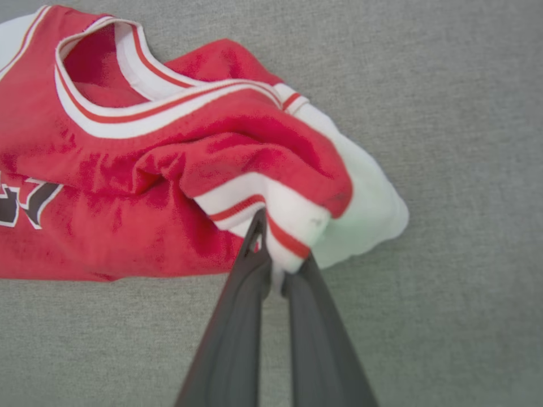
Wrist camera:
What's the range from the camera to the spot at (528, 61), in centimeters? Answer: 14.5 cm
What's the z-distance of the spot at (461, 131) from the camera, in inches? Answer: 5.7 in
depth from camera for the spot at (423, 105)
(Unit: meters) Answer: 0.150 m
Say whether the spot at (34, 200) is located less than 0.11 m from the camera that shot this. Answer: no
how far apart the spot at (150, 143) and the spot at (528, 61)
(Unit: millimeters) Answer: 203 mm
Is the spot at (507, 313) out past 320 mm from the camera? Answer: no
